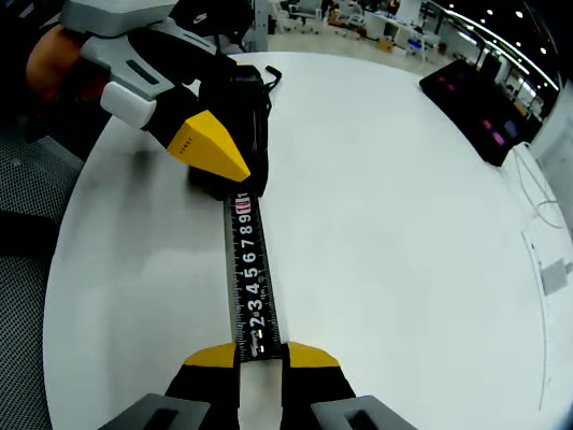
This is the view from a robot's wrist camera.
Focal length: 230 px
Prompt: Would you mind estimating how wide the tape measure is? Say it as you would aloud.
Response: two centimetres

Prompt: How far away from the viewer does the tape measure sit? Say it as you would aloud.
Response: eleven centimetres

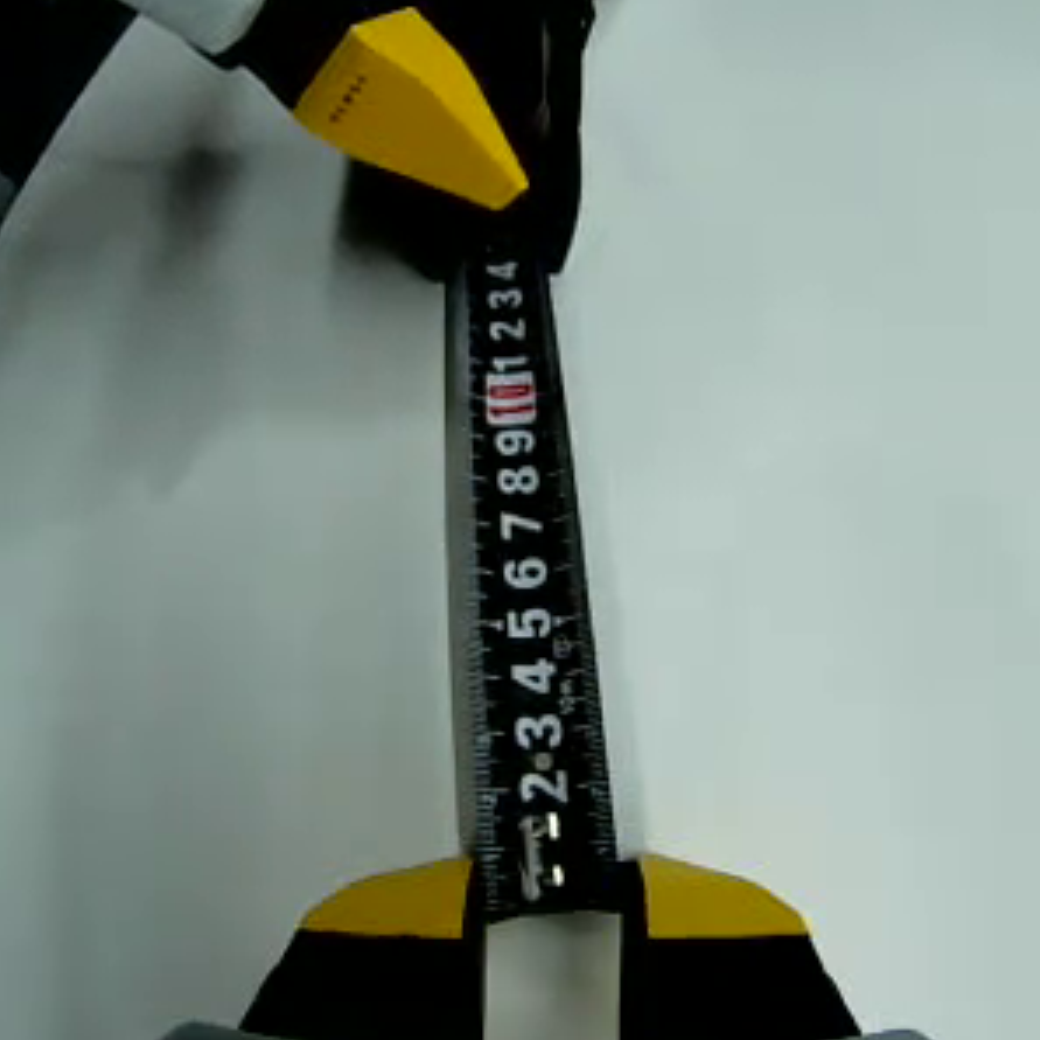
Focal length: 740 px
Prompt: How far away from the viewer does the tape measure sit? Say it as you would aloud.
Response: eleven centimetres

